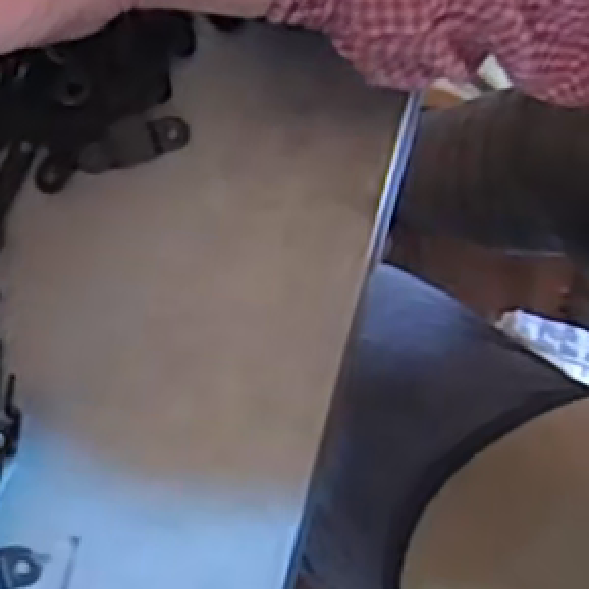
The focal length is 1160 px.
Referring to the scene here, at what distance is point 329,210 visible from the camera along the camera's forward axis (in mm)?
355

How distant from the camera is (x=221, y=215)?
1.175 ft

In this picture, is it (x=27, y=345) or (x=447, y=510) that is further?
(x=447, y=510)

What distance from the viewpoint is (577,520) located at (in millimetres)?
497

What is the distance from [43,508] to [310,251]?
0.106 m

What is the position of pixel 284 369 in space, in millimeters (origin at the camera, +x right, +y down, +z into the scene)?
(-3, 22, 342)

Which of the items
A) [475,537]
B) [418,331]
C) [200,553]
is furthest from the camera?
[418,331]

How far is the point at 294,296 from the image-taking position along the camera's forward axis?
0.346 meters

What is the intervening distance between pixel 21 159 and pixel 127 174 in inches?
1.38

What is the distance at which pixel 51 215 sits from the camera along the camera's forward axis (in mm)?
362

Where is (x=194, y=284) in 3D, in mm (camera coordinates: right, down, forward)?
(-30, -3, 352)

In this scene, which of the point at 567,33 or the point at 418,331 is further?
the point at 418,331

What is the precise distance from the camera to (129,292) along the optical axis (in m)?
0.351

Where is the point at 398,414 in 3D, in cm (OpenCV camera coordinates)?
(4.6, 5.3, 52.3)

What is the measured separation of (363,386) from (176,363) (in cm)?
19.5

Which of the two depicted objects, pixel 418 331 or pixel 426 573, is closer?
pixel 426 573

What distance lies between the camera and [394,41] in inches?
12.54

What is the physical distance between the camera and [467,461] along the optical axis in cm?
51.9

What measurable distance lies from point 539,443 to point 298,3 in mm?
261

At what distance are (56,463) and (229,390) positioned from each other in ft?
0.175

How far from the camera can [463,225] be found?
94.1 cm

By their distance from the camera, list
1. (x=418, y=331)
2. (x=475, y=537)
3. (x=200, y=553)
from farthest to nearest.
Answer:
(x=418, y=331) → (x=475, y=537) → (x=200, y=553)

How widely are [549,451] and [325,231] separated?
0.681ft
